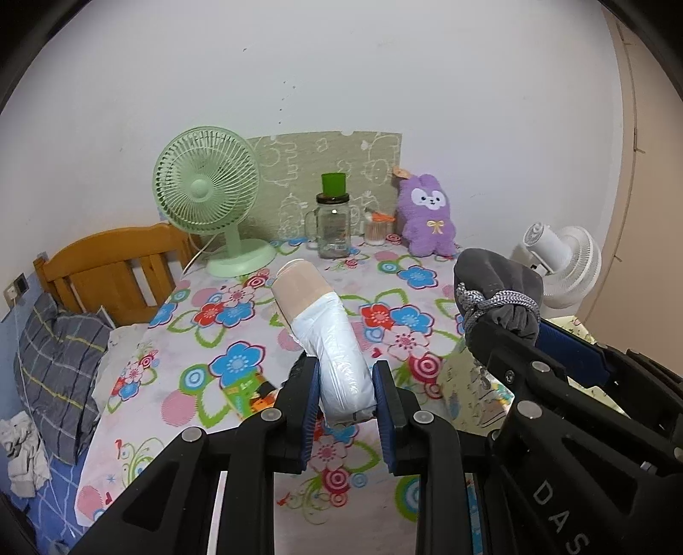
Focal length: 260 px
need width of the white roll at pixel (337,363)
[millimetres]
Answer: 26
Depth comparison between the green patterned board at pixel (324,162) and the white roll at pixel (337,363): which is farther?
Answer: green patterned board
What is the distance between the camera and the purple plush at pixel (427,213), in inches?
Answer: 22.6
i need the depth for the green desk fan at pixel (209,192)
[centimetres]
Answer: 39.3
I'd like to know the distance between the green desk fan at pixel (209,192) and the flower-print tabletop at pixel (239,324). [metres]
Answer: 0.240
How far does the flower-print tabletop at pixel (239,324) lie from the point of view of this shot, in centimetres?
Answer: 41.2
